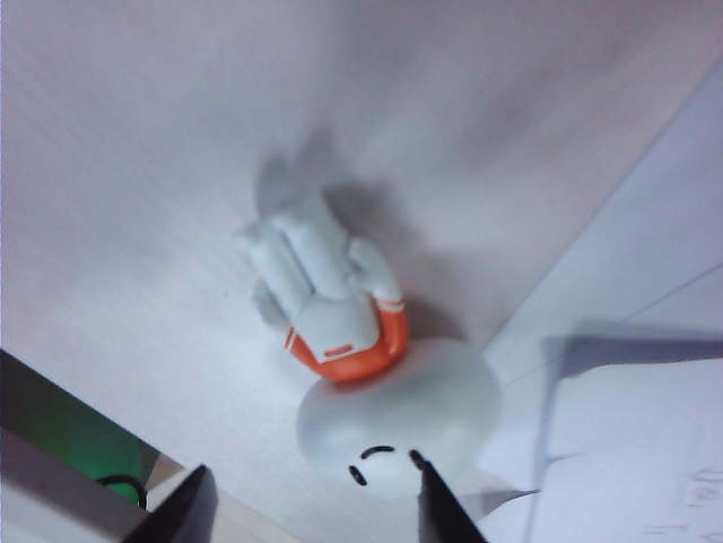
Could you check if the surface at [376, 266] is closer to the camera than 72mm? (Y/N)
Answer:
N
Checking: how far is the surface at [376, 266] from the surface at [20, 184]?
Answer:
I get 103mm.
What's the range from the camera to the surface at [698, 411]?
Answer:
Depth: 153mm.
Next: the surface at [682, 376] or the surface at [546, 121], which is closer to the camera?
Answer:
It looks like the surface at [546, 121] is nearer.
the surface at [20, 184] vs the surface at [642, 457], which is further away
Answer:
The surface at [642, 457] sits farther back.
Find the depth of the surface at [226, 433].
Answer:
Estimated at 191mm.
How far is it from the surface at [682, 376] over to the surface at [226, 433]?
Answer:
152mm or so.
